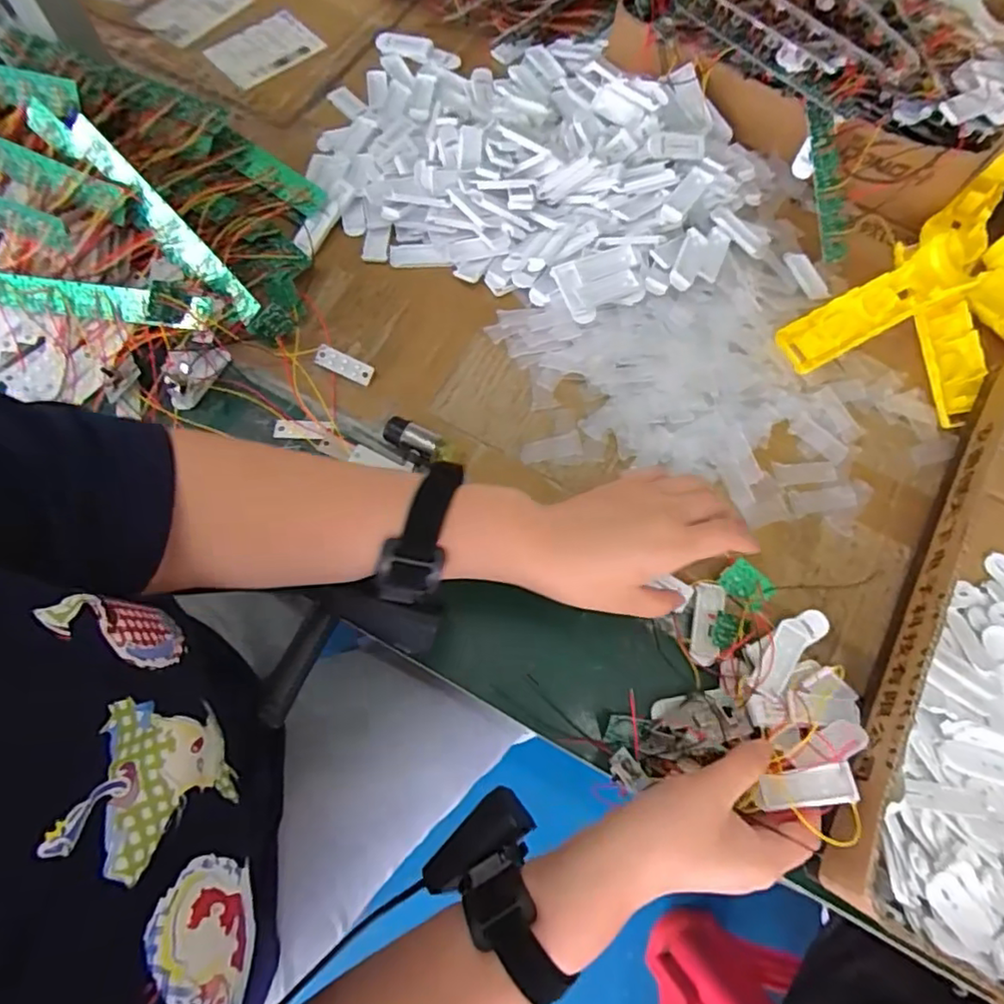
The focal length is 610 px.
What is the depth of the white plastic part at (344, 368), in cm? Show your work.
Edge pixels: (315, 352), (372, 378)
Physical span ≈ 5.2 cm
Span in pixels = √((372 − 315)² + (378 − 352)²) = 63 px
Distance = focal length × physical span / span in pixels = 610 × 5.2 / 63 = 50.3 cm
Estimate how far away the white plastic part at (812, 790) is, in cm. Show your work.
Edge pixels: (752, 794), (855, 782)
Physical span ≈ 6.2 cm
Span in pixels = √((855 − 752)² + (794 − 782)²) = 104 px
Distance = focal length × physical span / span in pixels = 610 × 6.2 / 104 = 36.4 cm
